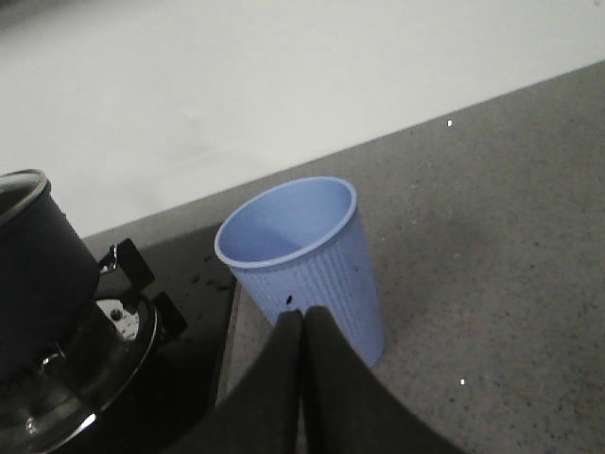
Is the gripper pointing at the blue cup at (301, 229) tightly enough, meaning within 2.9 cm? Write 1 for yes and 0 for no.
0
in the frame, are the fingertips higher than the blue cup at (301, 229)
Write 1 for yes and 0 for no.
0
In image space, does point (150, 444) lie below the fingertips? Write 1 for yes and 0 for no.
1
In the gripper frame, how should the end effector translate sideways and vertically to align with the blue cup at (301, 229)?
left 0.1 cm / down 4.0 cm
